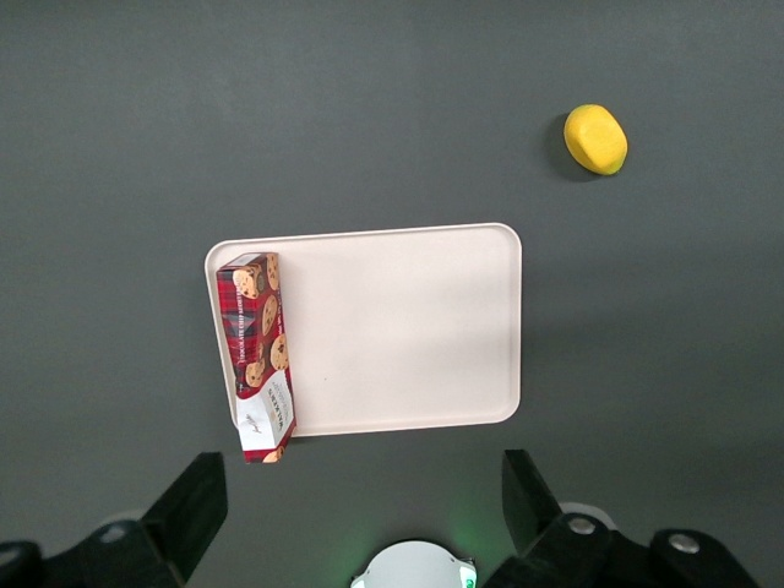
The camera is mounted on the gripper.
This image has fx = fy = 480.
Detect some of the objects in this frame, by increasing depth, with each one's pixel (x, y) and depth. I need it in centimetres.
1. red cookie box: [249, 286], 48.8 cm
2. yellow lemon: [593, 136], 50.3 cm
3. white tray: [398, 328], 59.5 cm

